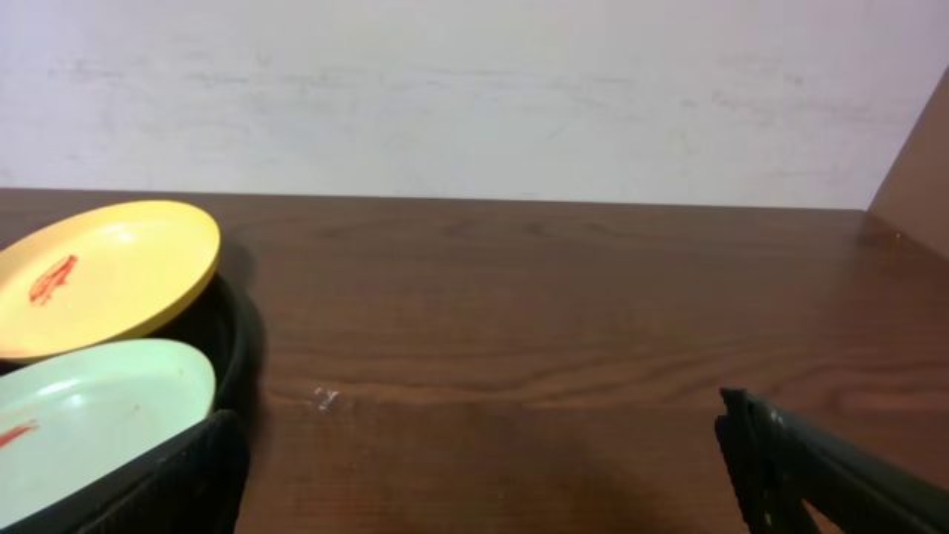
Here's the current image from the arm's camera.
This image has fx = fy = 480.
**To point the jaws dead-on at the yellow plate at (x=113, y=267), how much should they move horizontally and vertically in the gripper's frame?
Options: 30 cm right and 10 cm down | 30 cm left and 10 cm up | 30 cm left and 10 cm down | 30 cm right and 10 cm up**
30 cm left and 10 cm down

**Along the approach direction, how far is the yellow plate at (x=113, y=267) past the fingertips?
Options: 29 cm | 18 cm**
29 cm

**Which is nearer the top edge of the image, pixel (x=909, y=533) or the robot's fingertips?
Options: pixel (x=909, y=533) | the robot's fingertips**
the robot's fingertips

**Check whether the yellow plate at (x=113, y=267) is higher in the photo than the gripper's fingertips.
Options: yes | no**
yes

